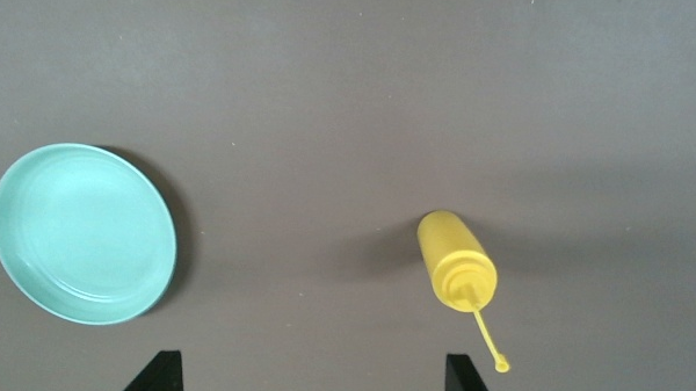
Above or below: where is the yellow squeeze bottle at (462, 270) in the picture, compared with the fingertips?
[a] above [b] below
a
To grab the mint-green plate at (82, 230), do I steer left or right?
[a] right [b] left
b
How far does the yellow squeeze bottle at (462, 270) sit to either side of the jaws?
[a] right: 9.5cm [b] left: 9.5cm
a
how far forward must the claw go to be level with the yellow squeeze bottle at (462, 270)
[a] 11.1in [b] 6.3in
b
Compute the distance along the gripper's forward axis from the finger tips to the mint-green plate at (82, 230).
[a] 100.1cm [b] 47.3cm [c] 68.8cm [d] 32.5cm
d
